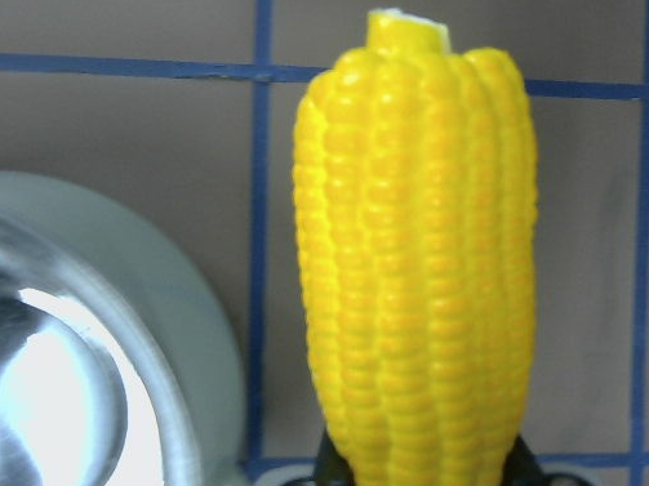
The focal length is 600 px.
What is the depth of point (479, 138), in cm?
11.4
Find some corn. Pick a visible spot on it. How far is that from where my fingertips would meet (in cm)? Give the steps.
Where the fingertips would meet: pixel (416, 439), depth ≈ 16.0 cm
Corn: pixel (413, 175), depth ≈ 11.2 cm
Ahead = object depth - fingertip depth = 11.2 - 16.0 = -4.8 cm
Right of the fingertips ≈ -0.4 cm
Down from the fingertips ≈ -6.7 cm
Straight-line distance = √(ahead² + right² + down²) = √((-4.8)² + (-0.4)² + (-6.7)²) = 8.3 cm
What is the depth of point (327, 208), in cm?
11.8
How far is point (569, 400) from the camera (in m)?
0.38
